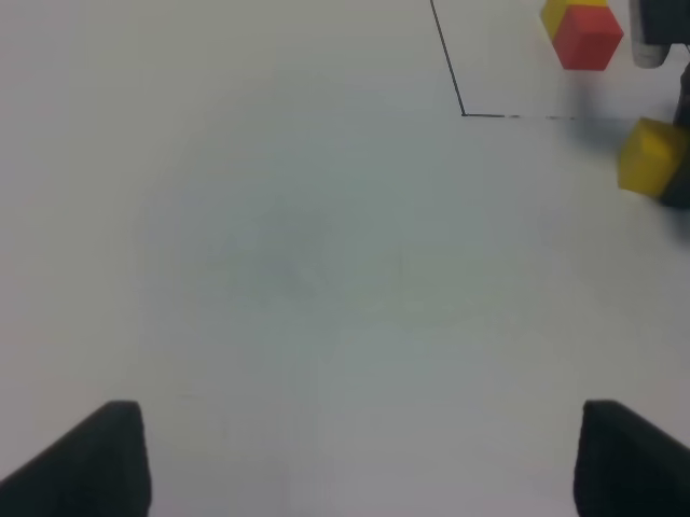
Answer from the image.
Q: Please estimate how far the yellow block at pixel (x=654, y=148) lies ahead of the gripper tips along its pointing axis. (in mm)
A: 375 mm forward.
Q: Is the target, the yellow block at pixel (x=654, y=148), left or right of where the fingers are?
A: I'd say right.
